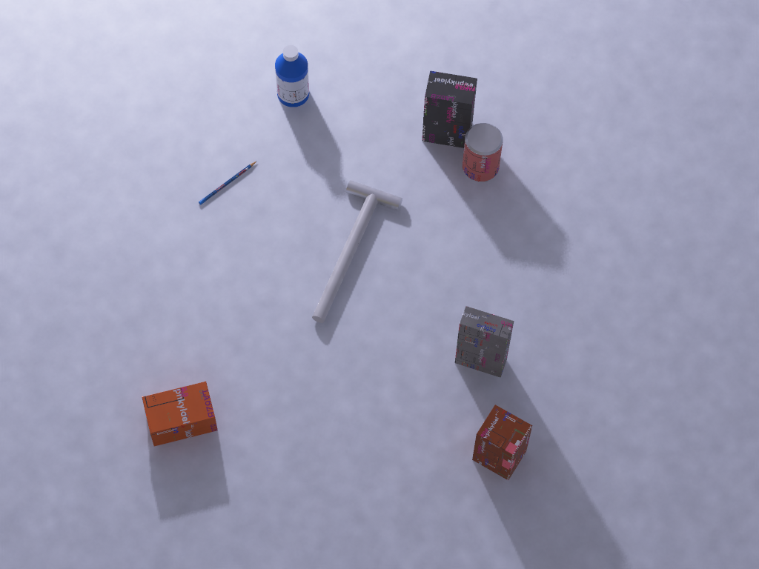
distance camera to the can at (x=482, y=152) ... 3.29 m
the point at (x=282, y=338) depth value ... 3.22 m
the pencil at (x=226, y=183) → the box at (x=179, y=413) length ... 0.53 m
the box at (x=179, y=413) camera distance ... 3.08 m
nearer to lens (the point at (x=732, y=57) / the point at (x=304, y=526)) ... the point at (x=304, y=526)
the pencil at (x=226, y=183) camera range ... 3.37 m
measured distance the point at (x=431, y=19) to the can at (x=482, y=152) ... 0.42 m
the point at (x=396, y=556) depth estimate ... 3.03 m
